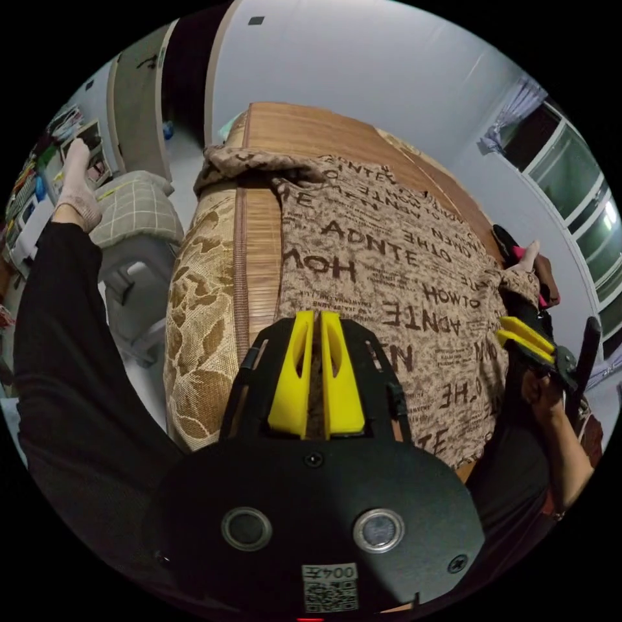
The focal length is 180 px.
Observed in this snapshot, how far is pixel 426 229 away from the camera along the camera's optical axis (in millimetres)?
375

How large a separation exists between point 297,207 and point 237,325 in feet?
0.679

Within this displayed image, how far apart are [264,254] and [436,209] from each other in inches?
23.64

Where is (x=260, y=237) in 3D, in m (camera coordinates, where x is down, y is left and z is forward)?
(-0.108, 0.075, 0.230)

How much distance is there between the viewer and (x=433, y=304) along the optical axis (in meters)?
0.279

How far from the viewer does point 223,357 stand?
0.537 ft

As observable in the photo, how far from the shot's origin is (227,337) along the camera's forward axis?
6.80 inches

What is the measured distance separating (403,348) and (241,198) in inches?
13.29

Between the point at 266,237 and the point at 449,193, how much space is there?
110.0 cm

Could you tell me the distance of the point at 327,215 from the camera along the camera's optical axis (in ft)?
0.901

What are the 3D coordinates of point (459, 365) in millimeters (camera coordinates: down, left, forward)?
(85, -251, 250)

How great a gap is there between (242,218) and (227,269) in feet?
0.308

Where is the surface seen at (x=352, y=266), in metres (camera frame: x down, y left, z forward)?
(-0.071, -0.054, 0.251)

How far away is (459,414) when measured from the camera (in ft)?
0.709

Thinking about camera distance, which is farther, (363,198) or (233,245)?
(363,198)

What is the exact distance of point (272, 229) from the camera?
241 millimetres

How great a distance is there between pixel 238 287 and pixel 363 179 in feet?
1.415

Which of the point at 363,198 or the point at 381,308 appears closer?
the point at 381,308

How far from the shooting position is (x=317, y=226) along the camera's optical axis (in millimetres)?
259

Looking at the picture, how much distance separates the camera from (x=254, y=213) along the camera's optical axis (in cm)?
24.3
